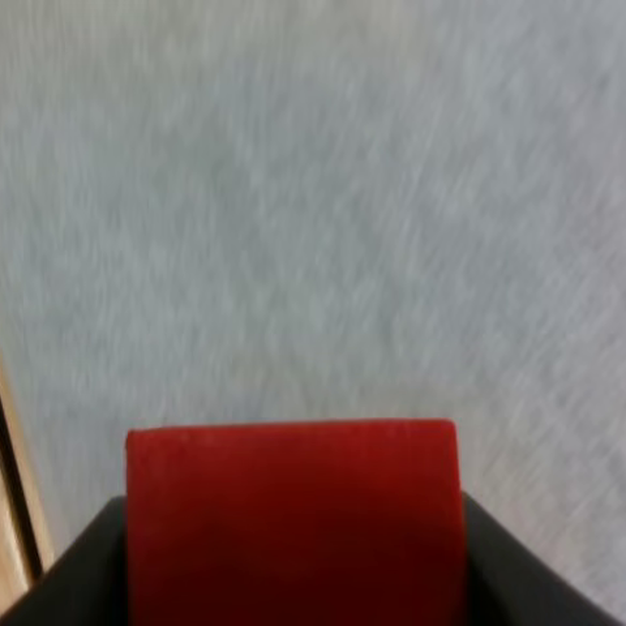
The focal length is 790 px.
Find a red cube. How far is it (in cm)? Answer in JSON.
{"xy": [291, 507], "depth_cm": 9.1}
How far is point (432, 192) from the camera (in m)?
0.345
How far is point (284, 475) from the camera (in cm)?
9.2
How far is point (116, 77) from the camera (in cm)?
34.7
